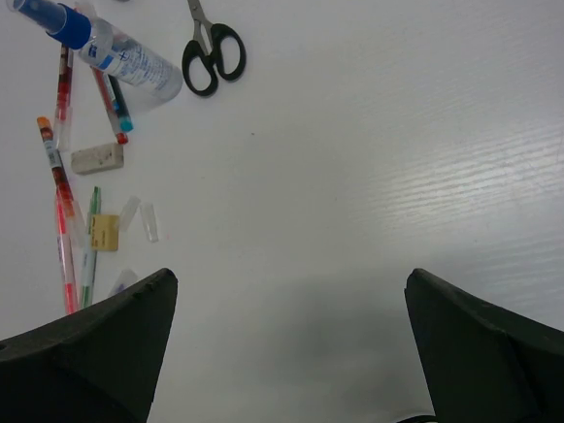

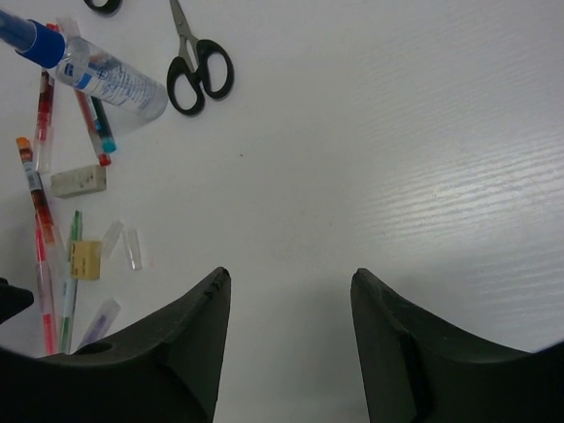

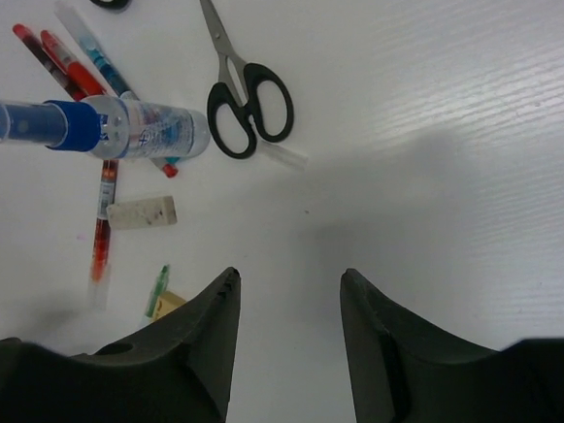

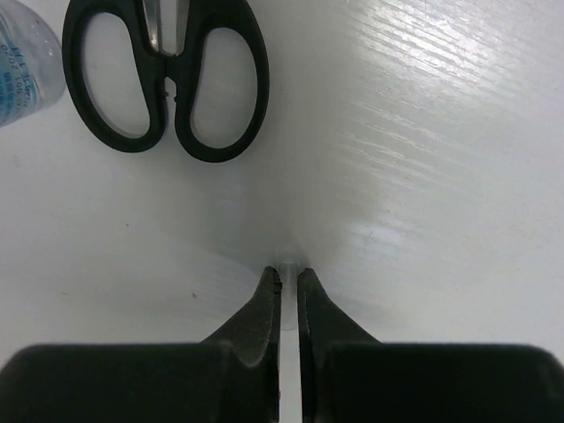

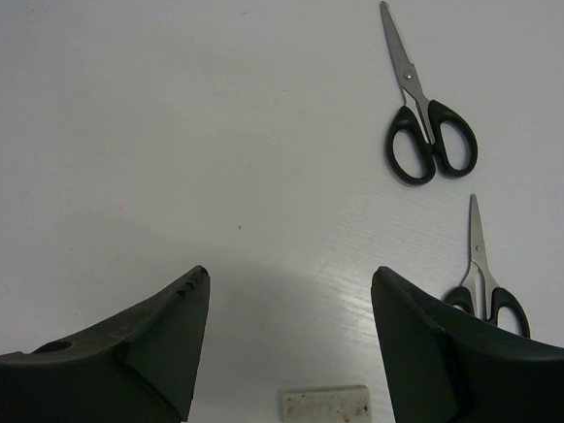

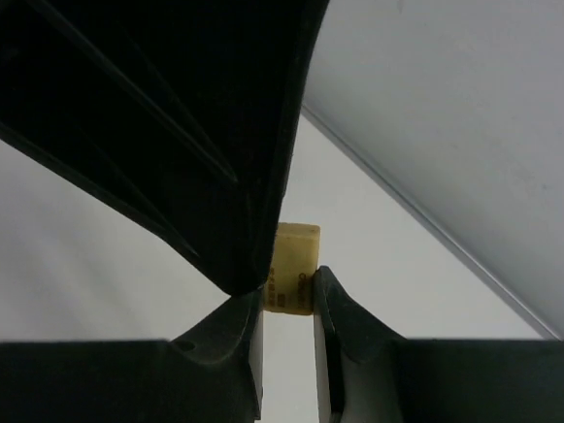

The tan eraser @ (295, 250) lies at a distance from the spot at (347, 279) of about 33.8 cm.
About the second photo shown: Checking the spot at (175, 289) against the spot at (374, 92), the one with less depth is the spot at (374, 92).
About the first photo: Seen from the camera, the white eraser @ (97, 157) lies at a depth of 34.7 cm.
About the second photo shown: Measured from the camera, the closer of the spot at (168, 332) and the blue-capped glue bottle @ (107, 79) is the spot at (168, 332).
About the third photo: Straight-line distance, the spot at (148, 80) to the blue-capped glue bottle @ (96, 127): 10.6 cm.
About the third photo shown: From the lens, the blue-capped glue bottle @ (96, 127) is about 17.9 cm away.
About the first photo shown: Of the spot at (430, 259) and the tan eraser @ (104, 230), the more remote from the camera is the tan eraser @ (104, 230).
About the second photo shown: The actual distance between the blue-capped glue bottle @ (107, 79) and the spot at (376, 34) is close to 18.2 cm.
